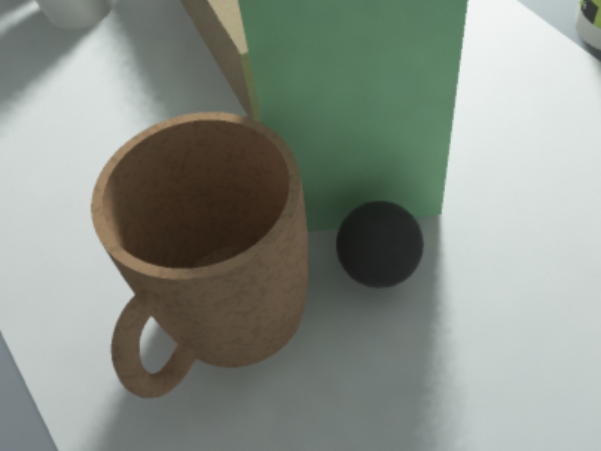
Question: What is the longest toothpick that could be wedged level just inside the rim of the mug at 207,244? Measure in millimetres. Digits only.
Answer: 72

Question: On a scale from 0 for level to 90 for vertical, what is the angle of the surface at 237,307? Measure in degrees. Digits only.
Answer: 88

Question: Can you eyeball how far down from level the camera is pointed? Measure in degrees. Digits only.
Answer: 55

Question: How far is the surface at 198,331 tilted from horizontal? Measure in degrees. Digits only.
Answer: 87

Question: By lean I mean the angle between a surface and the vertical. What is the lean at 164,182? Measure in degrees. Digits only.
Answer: 2

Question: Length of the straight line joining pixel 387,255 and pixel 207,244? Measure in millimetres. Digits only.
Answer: 95

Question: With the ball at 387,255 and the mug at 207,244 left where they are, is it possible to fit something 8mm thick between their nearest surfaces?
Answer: yes

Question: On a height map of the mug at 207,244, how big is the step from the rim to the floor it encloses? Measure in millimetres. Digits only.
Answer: 88

